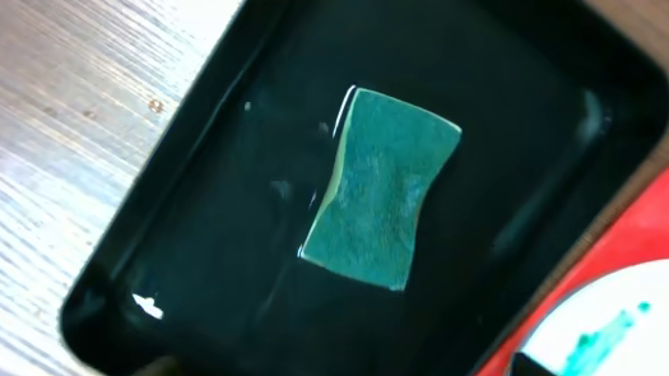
Operator: What's the real length of the sponge, longest dimension? Answer in a sentence.
Robot: The true length of the sponge, not its pixel size, is 8.8 centimetres.
Operator: Tell me how wide the sponge is. Answer in a sentence.
Robot: The true width of the sponge is 4.6 centimetres.
Operator: what depth is the black tray at
Answer in a sentence.
Robot: The camera sees the black tray at a depth of 24.7 centimetres.
Operator: Give the depth of the sponge relative to the camera. Answer in a sentence.
Robot: Relative to the camera, the sponge sits at a depth of 19.5 centimetres.
